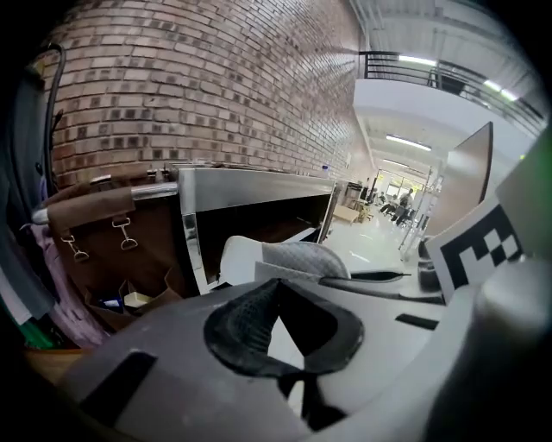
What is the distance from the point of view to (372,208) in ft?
13.809

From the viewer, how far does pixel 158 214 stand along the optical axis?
181 mm

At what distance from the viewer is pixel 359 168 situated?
3.512 metres

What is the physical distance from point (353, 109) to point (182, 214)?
9.954ft

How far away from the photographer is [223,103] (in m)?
0.534

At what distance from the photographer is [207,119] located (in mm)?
522

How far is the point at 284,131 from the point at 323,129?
2.426 ft

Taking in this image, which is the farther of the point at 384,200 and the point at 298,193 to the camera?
the point at 384,200

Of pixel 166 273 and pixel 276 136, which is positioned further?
pixel 276 136

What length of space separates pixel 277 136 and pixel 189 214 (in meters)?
0.958

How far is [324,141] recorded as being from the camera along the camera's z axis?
144.3 cm

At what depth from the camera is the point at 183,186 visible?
18.1cm

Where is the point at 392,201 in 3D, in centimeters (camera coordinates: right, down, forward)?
(413.0, -65.6, 379.0)

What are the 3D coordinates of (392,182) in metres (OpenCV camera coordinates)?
(4.259, -1.376, 3.787)

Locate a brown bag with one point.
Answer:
(104, 234)

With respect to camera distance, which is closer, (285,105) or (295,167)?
(285,105)

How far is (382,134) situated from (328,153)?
294.1 centimetres

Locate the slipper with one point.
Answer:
[289,260]

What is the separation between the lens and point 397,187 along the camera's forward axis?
373.4cm
